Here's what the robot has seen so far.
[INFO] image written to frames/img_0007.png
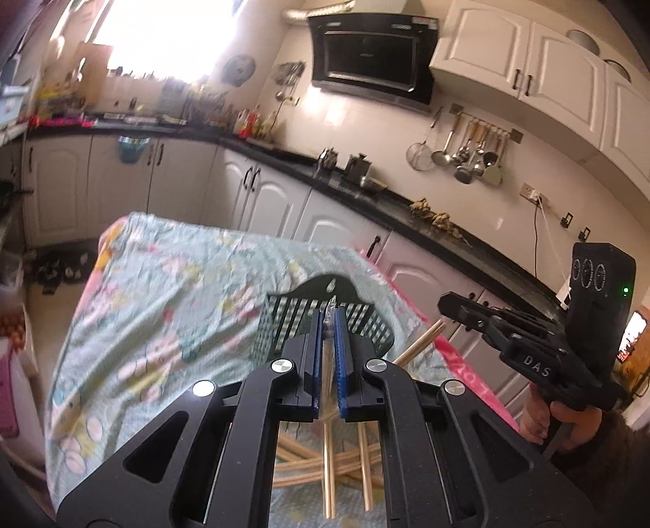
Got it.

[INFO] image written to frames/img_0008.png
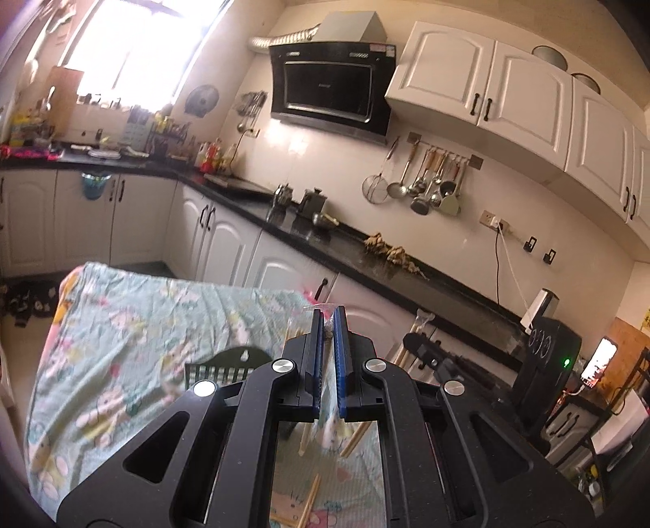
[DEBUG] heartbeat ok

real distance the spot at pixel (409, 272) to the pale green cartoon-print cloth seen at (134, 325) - 1080 millimetres.
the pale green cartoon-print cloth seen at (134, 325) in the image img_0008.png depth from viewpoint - 414 millimetres.
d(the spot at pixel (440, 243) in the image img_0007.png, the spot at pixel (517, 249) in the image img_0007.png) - 684 millimetres.
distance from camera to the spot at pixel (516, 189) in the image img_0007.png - 985 millimetres.
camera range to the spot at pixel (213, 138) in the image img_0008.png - 1869 millimetres.
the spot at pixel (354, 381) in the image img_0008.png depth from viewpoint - 77 millimetres.
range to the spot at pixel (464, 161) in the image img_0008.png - 1113 millimetres.
